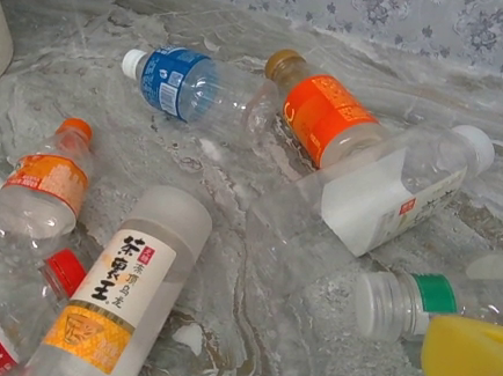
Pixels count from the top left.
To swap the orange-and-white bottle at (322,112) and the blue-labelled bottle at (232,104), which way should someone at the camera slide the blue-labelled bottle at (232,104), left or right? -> right
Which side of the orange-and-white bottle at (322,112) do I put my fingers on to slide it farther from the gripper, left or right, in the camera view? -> left
